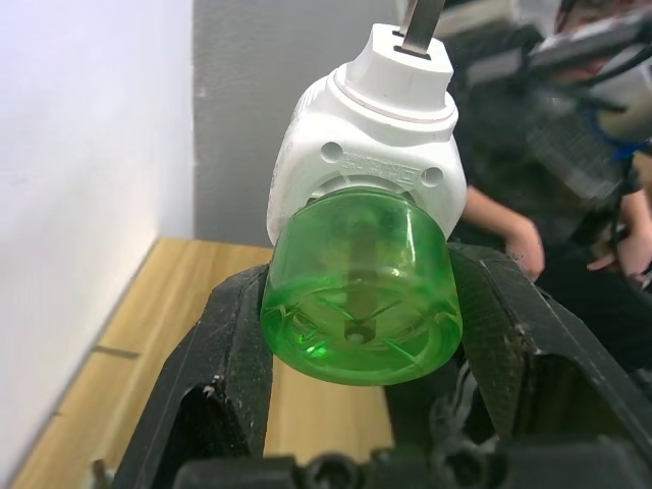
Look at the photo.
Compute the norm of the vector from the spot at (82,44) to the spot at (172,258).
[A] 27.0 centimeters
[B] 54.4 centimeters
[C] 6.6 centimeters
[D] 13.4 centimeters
A
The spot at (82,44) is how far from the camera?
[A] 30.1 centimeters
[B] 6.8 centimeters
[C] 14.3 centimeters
A
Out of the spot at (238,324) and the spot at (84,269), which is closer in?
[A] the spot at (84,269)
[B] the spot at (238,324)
B
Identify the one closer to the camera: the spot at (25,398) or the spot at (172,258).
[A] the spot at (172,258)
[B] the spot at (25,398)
B
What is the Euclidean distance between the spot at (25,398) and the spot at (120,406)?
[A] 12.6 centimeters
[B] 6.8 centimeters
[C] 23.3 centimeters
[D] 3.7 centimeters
B
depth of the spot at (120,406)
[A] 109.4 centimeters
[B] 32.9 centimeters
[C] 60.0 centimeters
B
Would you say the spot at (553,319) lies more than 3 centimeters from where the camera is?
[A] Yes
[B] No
A
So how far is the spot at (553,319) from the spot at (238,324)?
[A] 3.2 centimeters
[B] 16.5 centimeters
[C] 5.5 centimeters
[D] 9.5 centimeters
C
